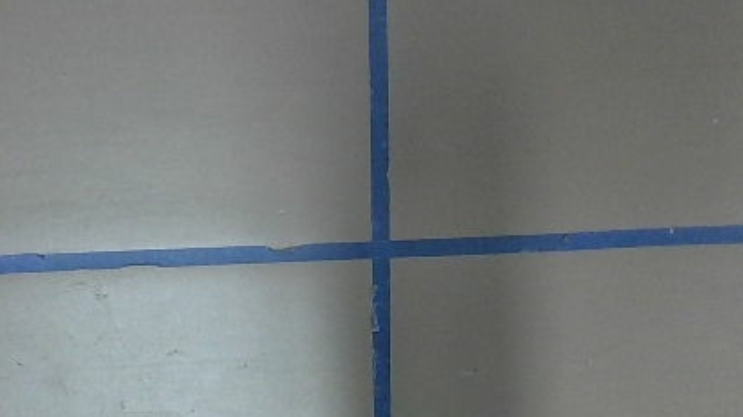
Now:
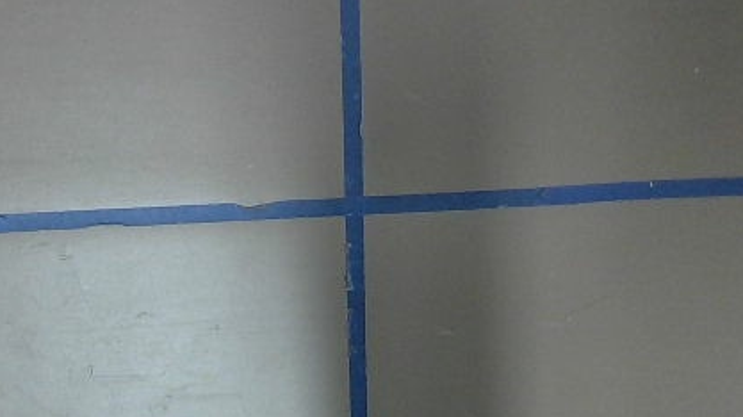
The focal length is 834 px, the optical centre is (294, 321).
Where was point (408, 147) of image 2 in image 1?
[434, 193]
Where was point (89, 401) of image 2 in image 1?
out of view
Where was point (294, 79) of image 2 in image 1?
[324, 127]
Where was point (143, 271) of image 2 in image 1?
[175, 310]
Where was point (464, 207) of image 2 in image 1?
[487, 251]
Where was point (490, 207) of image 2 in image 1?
[514, 252]
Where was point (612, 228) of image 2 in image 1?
[633, 273]
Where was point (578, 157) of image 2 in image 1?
[599, 204]
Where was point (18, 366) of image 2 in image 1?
[52, 401]
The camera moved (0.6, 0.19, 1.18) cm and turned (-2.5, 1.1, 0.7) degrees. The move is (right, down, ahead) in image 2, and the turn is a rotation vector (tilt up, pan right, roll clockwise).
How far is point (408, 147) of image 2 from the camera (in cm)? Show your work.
In image 1: (434, 193)
Lens distortion: small
Corrected for the turn = (434, 193) rotated by (2.5, -1.1, -0.7) degrees = (417, 154)
Disparity in x = 417 − 408 = 9 px, too small to triangulate
Estimated depth ≈ 42.8 cm
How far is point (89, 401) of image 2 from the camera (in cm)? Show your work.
In image 1: out of view, so can't triangulate
Estimated depth ≈ 46.1 cm
